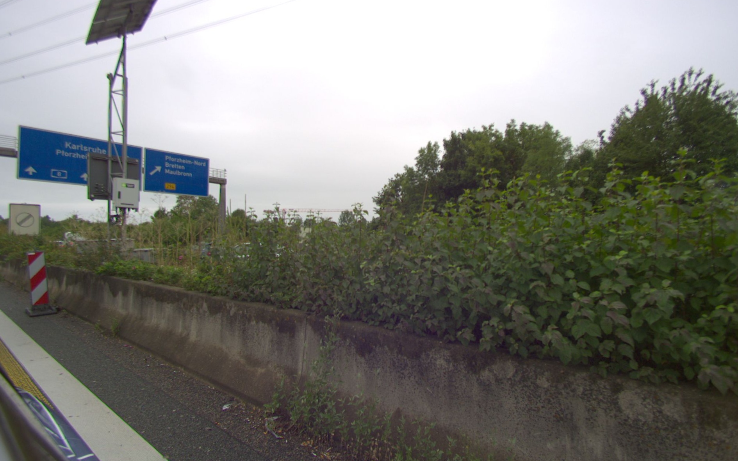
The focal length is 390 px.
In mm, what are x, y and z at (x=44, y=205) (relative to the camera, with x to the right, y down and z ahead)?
(-17339, -1299, 20534)

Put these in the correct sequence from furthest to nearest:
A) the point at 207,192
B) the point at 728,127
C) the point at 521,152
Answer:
the point at 207,192 → the point at 521,152 → the point at 728,127

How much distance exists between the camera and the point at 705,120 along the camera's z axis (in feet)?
72.5

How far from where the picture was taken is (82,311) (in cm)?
692

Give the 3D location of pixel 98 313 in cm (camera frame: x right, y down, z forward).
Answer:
(-452, 134, 644)

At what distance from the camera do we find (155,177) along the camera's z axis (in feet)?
128

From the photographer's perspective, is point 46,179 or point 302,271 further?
point 46,179

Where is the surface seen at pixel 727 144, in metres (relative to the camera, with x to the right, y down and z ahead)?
(19.35, -4.52, 21.33)

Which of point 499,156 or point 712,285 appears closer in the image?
point 712,285

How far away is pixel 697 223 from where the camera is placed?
84.0 inches

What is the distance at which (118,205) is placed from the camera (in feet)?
29.9

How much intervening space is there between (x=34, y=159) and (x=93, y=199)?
3111 cm

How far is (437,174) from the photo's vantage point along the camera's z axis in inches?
1453

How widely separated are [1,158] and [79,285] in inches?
1327

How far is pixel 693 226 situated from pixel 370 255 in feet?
7.86

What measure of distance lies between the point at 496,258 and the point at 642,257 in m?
0.84

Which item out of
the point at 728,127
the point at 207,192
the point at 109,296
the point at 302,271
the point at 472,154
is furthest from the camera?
the point at 207,192

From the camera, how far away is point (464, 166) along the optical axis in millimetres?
35760

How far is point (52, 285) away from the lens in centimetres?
905

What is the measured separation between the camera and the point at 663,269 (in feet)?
6.11

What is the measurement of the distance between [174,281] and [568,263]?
5.07 meters

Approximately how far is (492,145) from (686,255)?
36516mm

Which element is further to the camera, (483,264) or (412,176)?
(412,176)
